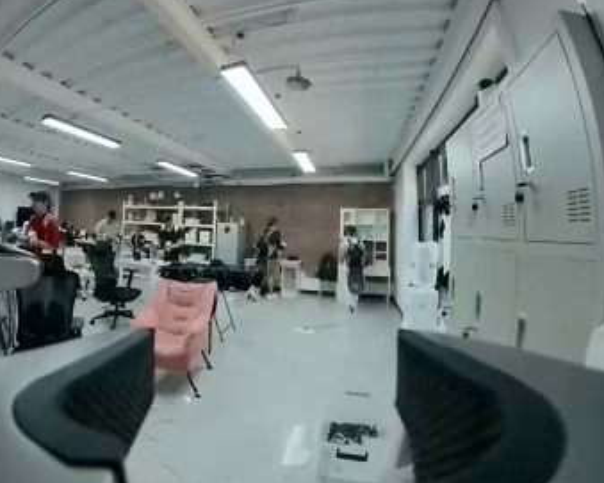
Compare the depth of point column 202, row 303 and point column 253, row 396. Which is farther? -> Point column 202, row 303.
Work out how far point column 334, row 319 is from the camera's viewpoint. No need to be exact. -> Roughly 4.2 m.
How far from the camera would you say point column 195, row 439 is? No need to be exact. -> Roughly 1.5 m.
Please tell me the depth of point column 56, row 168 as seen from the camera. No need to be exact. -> Roughly 3.8 m.
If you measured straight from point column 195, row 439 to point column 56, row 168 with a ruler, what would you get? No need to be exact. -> Roughly 5.2 m.
